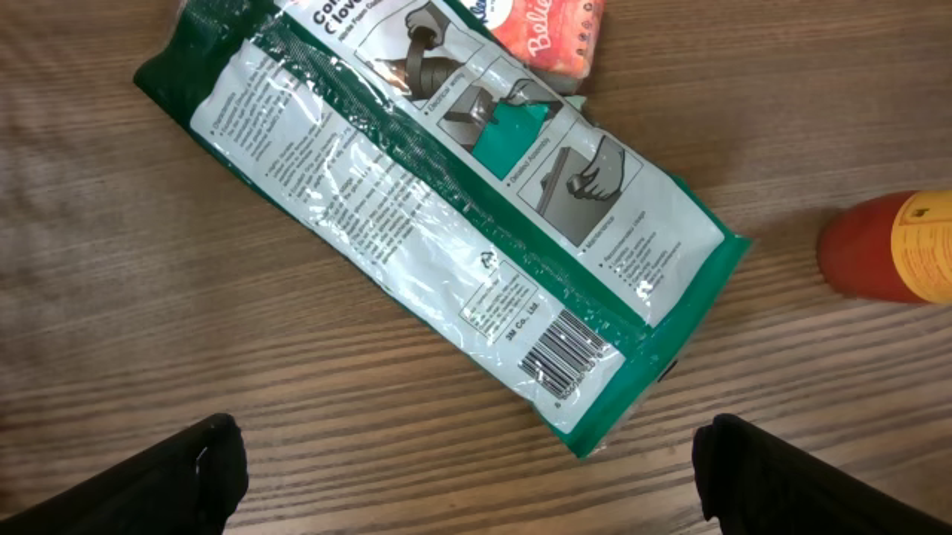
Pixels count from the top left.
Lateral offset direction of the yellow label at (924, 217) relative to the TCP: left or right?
right
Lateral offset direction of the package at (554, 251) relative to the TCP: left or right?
right
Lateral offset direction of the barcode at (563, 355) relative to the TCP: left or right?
right
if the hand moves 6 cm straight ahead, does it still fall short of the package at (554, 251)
Yep
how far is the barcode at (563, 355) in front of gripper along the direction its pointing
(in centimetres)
11.9
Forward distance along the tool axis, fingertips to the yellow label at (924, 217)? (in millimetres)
150
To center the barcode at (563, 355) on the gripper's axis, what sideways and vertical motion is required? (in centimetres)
right by 4.1; down by 6.7
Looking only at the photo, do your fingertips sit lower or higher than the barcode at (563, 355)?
Lower
